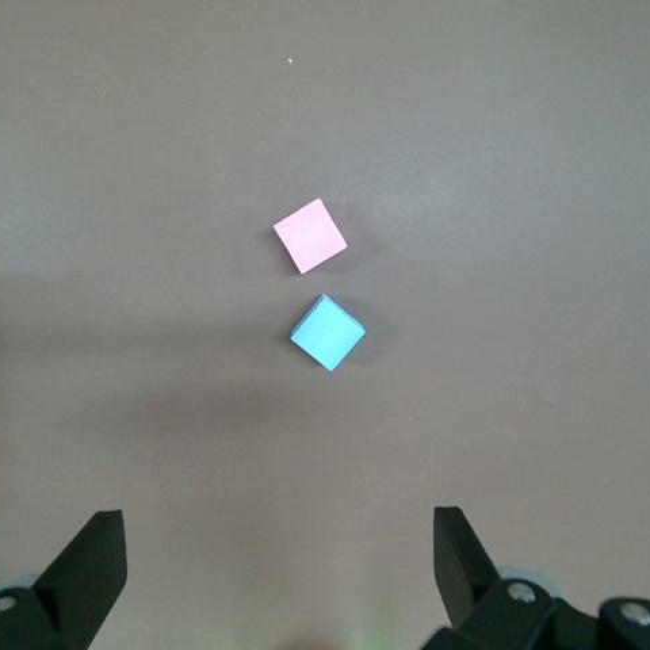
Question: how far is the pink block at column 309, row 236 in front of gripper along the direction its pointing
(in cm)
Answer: About 42.4 centimetres, forward only.

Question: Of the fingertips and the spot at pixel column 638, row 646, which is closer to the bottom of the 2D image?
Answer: The spot at pixel column 638, row 646 is closer to the bottom edge than the fingertips.

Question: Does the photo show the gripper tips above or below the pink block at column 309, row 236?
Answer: The gripper tips appear below the pink block at column 309, row 236 in the photo.

